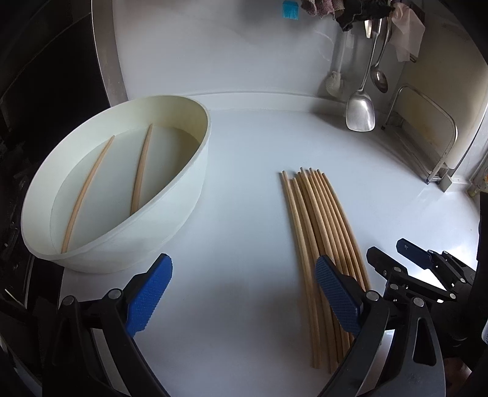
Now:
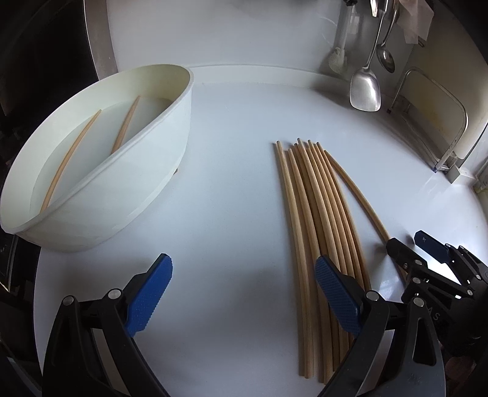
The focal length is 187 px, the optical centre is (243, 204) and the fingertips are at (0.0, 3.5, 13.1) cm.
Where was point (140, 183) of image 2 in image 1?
[172, 215]
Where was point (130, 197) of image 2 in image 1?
[163, 228]
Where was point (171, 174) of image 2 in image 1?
[194, 206]
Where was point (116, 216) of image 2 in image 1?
[151, 244]
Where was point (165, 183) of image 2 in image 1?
[189, 214]
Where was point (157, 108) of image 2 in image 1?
[172, 138]
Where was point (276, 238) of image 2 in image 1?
[284, 259]
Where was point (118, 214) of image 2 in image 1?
[152, 243]
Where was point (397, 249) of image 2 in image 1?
[376, 257]
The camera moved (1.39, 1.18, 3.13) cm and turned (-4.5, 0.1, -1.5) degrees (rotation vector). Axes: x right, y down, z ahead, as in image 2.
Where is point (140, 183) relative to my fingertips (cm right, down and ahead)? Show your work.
In image 1: (172, 215)
Lens distortion: too large to triangulate
Estimated depth ~ 12.0 cm
Right of the camera ~ -7.5 cm
Down from the camera ~ -1.5 cm
From the fingertips = (right, down, depth) - fingertips = (-7.5, -1.5, 12.0) - (0.0, 3.5, 13.1) = (-7.5, -5.0, -1.1) cm
Between the fingers? no
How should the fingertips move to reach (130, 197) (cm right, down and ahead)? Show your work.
In image 1: (163, 228)
Lens distortion: too large to triangulate
Estimated depth ~ 11.9 cm
Right of the camera ~ -8.3 cm
Down from the camera ~ -0.5 cm
From the fingertips = (right, down, depth) - fingertips = (-8.3, -0.5, 11.9) - (0.0, 3.5, 13.1) = (-8.3, -4.0, -1.2) cm
Between the fingers? no
